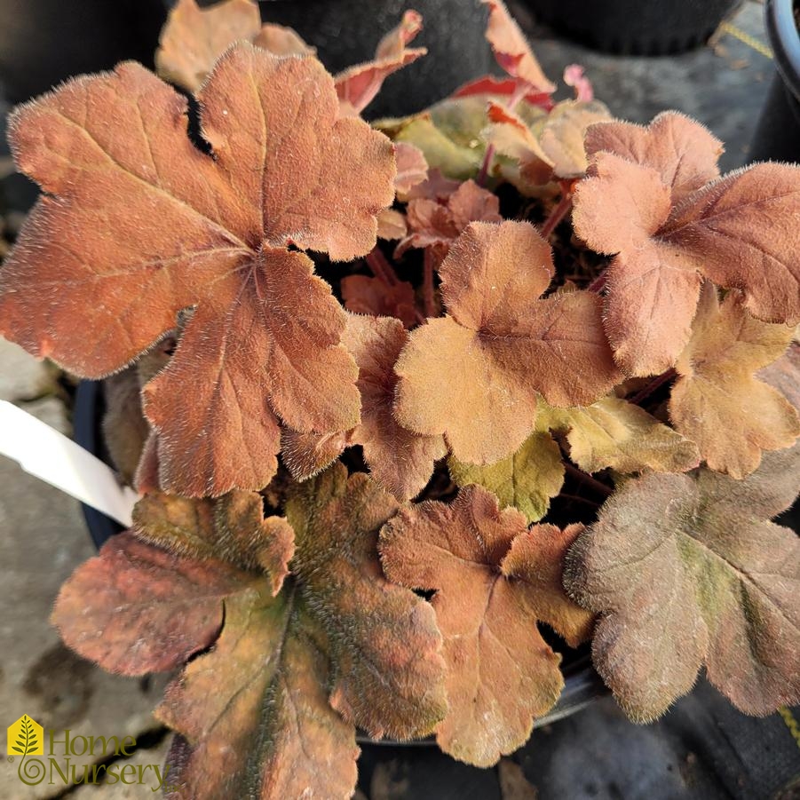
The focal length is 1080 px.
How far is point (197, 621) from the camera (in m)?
0.339
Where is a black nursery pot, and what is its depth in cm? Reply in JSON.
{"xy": [108, 527], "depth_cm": 38.0}
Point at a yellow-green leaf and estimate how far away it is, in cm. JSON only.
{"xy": [621, 438], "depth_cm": 33.3}
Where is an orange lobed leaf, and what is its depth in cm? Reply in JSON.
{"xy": [487, 613], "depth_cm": 33.4}
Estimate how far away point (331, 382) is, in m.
0.309
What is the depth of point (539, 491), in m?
0.336
